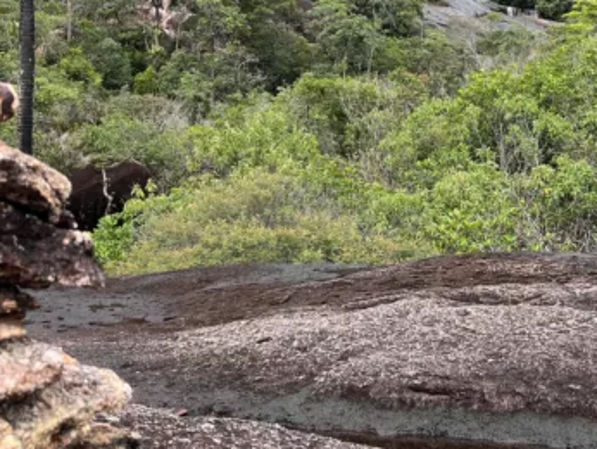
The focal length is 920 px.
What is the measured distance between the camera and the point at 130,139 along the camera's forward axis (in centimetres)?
2265

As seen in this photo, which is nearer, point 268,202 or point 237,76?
point 268,202

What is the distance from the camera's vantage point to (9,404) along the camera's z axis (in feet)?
10.0

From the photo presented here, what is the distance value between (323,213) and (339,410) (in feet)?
24.8

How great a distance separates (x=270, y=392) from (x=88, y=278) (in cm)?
359

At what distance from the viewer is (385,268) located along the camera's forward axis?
9.20 metres

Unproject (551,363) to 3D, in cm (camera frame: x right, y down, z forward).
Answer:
(168, 93, 605)

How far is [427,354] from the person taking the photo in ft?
21.1

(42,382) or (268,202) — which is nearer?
(42,382)

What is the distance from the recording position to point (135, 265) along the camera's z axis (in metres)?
13.0

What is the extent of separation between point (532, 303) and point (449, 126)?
1100 cm

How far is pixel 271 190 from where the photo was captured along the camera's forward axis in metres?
13.6

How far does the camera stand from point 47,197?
2957 millimetres

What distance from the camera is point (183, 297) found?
31.3 feet

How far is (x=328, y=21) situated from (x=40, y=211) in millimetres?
34774

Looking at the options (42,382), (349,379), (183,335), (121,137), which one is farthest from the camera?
(121,137)

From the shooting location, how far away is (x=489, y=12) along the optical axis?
47.2m

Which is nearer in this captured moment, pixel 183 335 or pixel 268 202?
pixel 183 335

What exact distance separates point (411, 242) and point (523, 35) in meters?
23.2

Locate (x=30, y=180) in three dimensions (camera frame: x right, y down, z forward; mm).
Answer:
(-789, -135, 2895)

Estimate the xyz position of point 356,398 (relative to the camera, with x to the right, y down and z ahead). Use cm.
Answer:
(39, 114, 616)

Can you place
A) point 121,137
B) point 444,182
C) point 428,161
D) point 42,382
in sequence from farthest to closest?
point 121,137 > point 428,161 > point 444,182 > point 42,382

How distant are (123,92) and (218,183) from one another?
15937 mm
